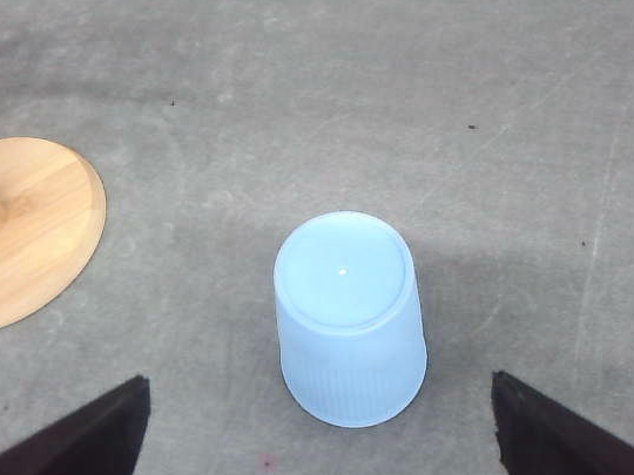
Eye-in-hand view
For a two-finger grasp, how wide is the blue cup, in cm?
roughly 6.3 cm
